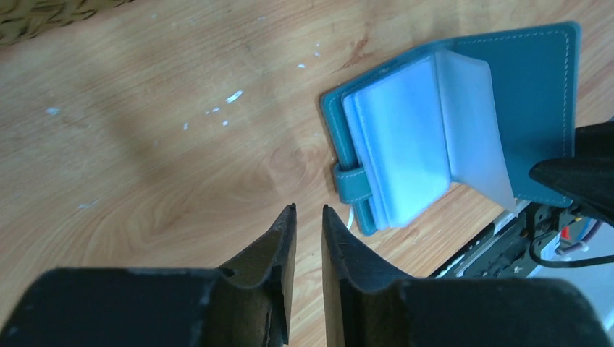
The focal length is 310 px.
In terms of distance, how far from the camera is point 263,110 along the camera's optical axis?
158 mm

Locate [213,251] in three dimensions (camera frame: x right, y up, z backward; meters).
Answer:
(-0.053, -0.041, -0.168)

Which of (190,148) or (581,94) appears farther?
(581,94)

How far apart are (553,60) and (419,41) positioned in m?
0.075

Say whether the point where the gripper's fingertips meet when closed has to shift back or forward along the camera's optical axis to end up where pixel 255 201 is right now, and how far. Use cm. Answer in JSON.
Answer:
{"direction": "forward", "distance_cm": 2.1}

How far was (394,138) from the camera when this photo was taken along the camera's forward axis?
17.8 cm

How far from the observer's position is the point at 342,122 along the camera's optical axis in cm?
17.4

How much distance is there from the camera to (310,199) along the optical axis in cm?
18.9

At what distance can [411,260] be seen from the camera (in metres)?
0.256

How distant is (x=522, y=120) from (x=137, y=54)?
0.185m

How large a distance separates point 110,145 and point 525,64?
0.192 meters

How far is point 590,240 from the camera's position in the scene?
444mm

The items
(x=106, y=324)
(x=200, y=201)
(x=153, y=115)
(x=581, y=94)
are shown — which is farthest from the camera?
(x=581, y=94)

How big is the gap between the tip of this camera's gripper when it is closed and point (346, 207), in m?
0.060

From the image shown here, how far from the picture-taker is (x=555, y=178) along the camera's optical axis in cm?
15.4

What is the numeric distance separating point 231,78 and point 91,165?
7.0cm

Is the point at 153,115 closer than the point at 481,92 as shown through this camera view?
Yes

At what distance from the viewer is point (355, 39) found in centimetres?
17.1

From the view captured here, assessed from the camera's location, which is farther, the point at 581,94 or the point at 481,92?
the point at 581,94

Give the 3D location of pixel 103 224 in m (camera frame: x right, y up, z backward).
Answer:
(-0.093, -0.021, -0.138)

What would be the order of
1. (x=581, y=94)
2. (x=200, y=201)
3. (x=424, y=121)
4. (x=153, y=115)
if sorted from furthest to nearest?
1. (x=581, y=94)
2. (x=424, y=121)
3. (x=200, y=201)
4. (x=153, y=115)

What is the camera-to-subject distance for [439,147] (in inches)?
7.74

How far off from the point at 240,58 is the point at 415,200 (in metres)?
0.135

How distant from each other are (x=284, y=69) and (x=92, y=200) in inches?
4.16

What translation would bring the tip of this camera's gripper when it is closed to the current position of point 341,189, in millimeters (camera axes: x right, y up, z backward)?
(18, 10, -36)

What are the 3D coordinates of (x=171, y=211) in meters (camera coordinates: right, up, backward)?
(-0.068, -0.017, -0.151)

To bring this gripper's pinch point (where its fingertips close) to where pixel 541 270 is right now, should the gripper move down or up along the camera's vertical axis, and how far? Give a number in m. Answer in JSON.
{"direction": "down", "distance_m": 0.102}
